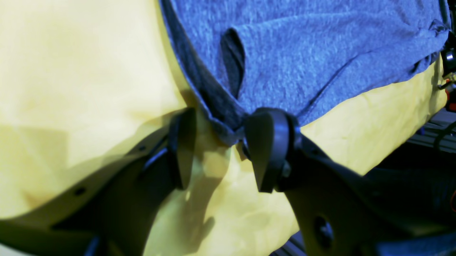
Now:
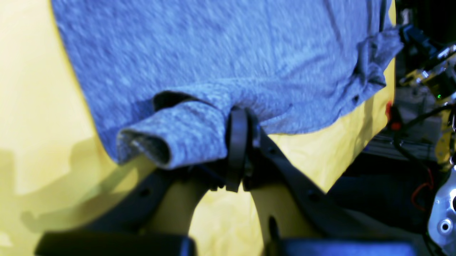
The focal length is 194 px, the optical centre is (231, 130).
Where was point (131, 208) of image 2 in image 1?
on the gripper
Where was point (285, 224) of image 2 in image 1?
on the gripper
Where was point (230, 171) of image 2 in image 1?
on the gripper
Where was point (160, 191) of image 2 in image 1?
on the gripper
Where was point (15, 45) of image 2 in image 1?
out of view
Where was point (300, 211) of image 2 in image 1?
on the gripper
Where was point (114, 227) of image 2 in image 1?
on the gripper
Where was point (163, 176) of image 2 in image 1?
on the gripper
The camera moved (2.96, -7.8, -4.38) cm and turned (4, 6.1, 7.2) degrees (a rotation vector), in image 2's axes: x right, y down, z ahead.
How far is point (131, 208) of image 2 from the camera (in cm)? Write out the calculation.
Same point in image 1: it moves with the camera, so can't triangulate
Depth ≈ 5.7 cm
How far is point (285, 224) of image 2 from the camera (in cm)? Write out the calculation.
Same point in image 1: it moves with the camera, so can't triangulate
Depth ≈ 6.8 cm
